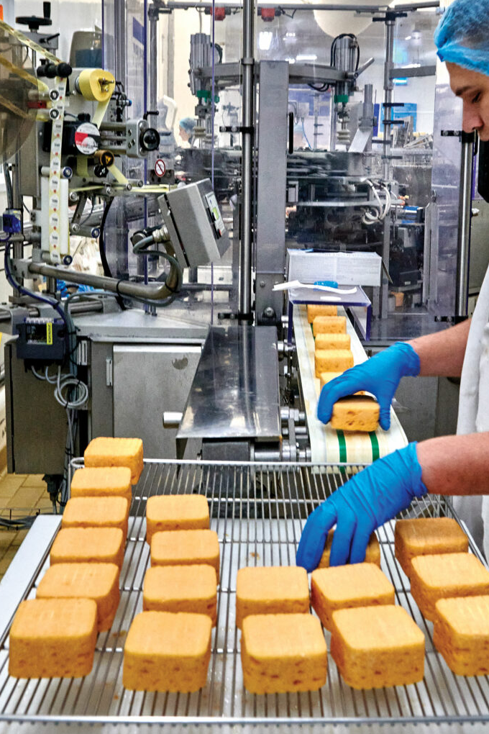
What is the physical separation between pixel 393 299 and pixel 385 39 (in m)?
1.24

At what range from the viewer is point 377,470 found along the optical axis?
1.14m

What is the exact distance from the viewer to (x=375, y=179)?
3.47 meters

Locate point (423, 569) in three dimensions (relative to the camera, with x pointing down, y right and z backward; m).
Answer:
(0.25, 0.23, -1.04)

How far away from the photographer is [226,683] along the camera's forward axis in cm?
95

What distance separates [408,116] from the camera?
3520 mm

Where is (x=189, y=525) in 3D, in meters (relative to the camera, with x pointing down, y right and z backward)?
(0.22, -0.08, -1.17)

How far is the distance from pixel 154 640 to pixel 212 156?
104 inches

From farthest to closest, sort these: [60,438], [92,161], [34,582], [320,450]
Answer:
[60,438], [92,161], [320,450], [34,582]

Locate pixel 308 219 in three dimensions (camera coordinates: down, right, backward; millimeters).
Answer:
(-639, 279, -3389)

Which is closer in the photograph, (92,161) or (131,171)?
(92,161)

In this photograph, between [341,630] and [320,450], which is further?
[320,450]

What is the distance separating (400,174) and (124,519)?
2.70 meters

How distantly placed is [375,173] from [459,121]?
44 centimetres

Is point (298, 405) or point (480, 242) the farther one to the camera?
point (480, 242)

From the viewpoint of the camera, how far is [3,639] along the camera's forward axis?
38.3 inches

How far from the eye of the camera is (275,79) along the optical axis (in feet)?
9.83

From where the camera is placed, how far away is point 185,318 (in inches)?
132

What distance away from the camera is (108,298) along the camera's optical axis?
3450 millimetres

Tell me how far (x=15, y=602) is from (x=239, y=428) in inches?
29.6

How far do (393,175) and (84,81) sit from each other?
1.51 metres

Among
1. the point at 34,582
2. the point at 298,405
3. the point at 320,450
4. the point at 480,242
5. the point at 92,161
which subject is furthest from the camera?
the point at 480,242

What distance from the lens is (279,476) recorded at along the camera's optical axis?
5.08 feet
